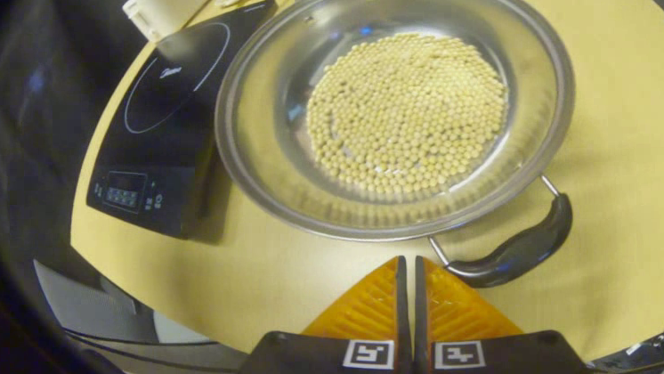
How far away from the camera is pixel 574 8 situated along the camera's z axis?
20.4 cm

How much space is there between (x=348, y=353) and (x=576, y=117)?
26.7 centimetres

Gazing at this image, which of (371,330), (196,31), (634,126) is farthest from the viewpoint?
(196,31)

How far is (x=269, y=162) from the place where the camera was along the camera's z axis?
22.0 centimetres

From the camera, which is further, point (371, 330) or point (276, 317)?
point (276, 317)

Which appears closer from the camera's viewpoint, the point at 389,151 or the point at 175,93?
the point at 389,151

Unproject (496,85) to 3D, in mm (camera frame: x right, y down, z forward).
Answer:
(140, -100, 203)

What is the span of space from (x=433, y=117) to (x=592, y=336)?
9.99 inches

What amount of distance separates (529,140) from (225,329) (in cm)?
32.5

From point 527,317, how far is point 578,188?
0.123 m

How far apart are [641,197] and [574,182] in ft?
0.244

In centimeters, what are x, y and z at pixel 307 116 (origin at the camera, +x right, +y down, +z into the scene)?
(-2.6, -7.5, 26.8)

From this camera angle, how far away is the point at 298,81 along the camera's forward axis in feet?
0.892

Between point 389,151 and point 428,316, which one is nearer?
point 428,316

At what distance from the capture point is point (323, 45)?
10.59 inches

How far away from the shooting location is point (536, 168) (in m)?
0.129

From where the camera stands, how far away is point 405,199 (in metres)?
0.207

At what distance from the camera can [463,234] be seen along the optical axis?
19.0 centimetres

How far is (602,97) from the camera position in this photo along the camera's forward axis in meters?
0.170

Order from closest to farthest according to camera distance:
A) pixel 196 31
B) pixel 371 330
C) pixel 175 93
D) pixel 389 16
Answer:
pixel 371 330 < pixel 389 16 < pixel 175 93 < pixel 196 31

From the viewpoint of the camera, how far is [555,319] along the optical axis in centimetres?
14.2

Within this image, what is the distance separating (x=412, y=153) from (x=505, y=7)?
0.172 meters

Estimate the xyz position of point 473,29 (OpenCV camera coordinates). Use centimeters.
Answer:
(12.8, -17.0, 20.9)
